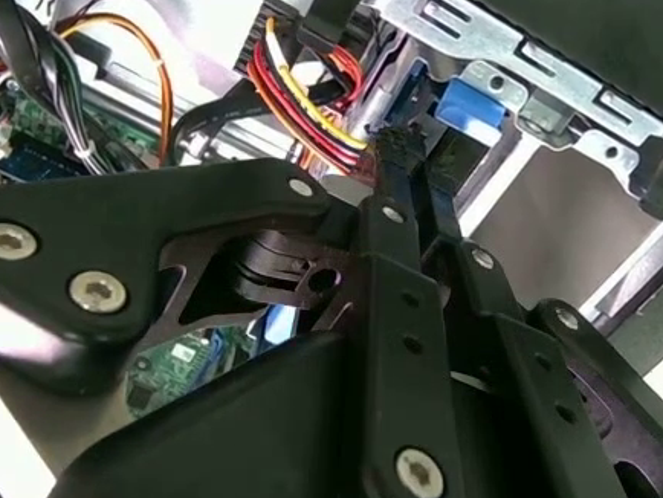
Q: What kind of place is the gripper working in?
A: It is reaching into the open metal case of a computer or similar electronic device.
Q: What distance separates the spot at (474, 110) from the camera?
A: Roughly 14.7 centimetres.
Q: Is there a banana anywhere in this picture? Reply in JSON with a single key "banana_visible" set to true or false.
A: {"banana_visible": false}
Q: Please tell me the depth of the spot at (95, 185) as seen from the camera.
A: Roughly 8.7 centimetres.
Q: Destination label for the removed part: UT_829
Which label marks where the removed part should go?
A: UT_829
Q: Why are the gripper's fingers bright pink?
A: They aren't pink; they're black.
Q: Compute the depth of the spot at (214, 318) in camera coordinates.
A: Roughly 10.8 centimetres.
